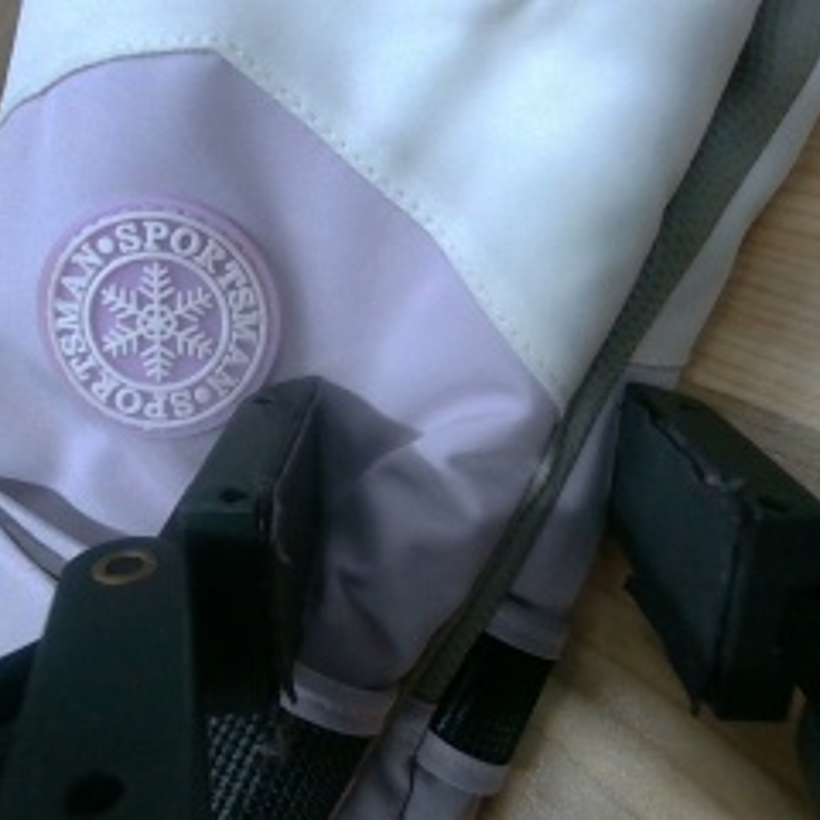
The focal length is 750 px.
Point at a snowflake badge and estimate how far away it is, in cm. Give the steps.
Pixel: (158, 319)
Edge pixels: (46, 316), (271, 316)
Size in pixels = 271 - 46 = 225 px
True size ≈ 3.1 cm
Distance = focal length · true size / size in pixels = 750 · 3.1 / 225 = 10.3 cm
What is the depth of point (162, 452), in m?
0.108
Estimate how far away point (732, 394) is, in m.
0.108
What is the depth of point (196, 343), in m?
0.103
